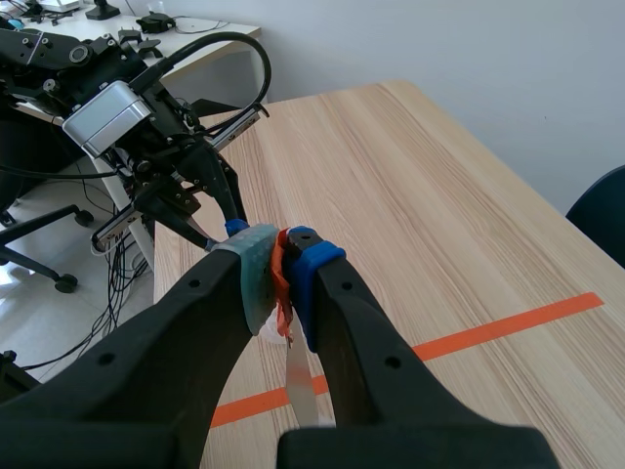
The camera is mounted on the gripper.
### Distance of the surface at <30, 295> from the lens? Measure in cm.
approximately 155.4 cm

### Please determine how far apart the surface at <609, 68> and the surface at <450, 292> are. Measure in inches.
approximately 28.0 in

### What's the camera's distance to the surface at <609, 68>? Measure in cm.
approximately 81.3 cm

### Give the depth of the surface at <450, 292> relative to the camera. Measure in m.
approximately 0.484 m

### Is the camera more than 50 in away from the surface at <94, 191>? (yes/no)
yes

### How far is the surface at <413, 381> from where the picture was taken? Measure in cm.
approximately 6.2 cm

